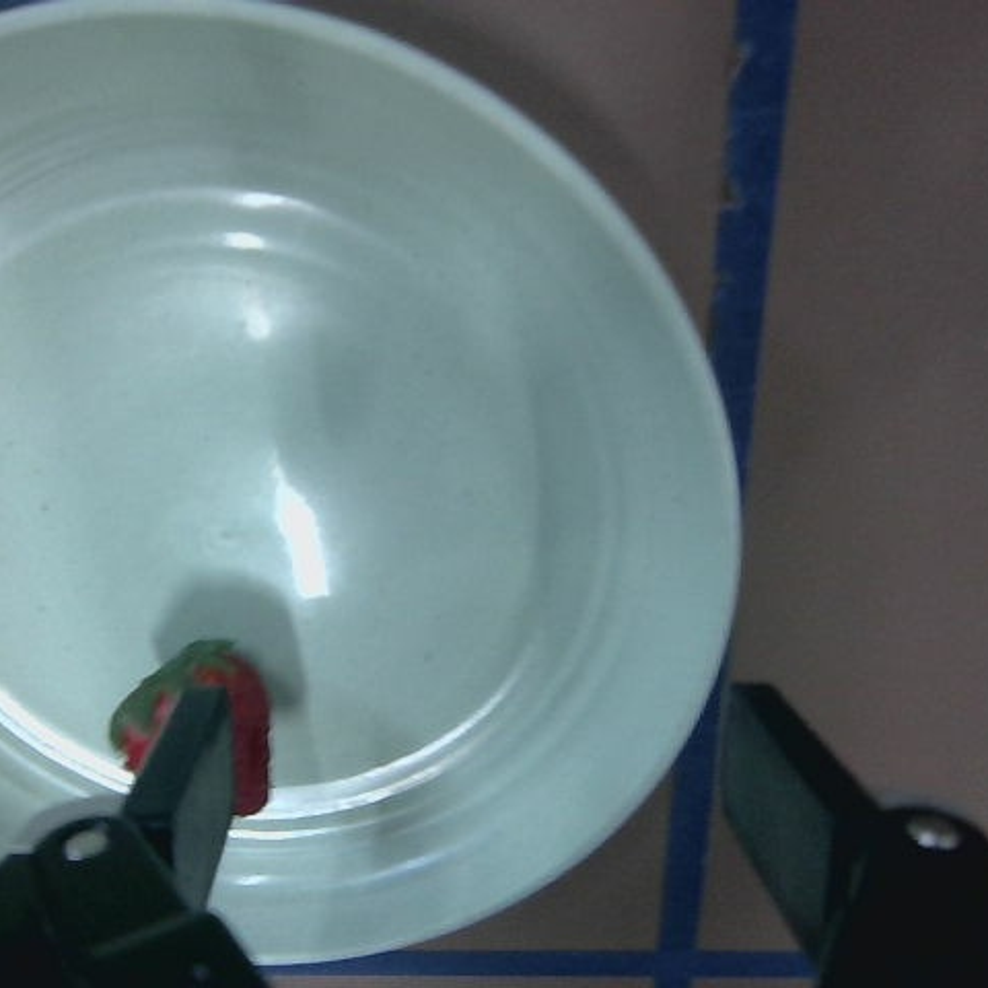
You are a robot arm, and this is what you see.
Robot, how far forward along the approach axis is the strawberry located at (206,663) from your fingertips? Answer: ~4.5 cm
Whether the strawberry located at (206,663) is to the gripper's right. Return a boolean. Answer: false
